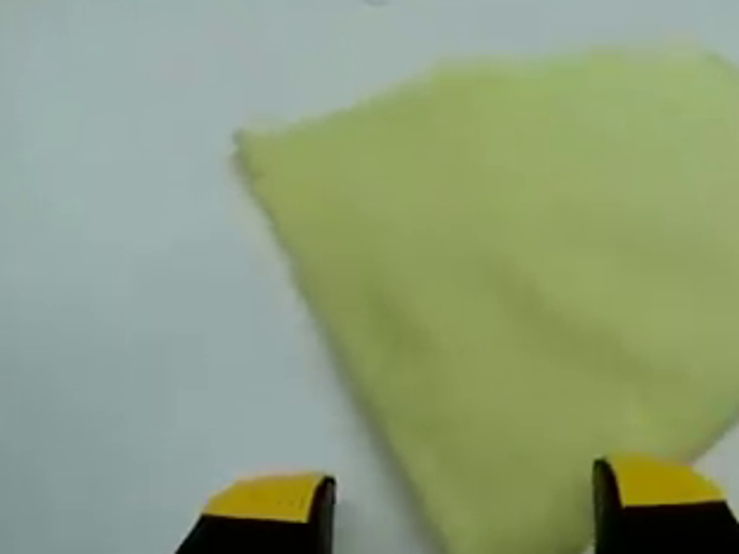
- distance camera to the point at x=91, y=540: 0.13m
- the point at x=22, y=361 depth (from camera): 0.17m
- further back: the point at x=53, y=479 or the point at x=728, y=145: the point at x=728, y=145
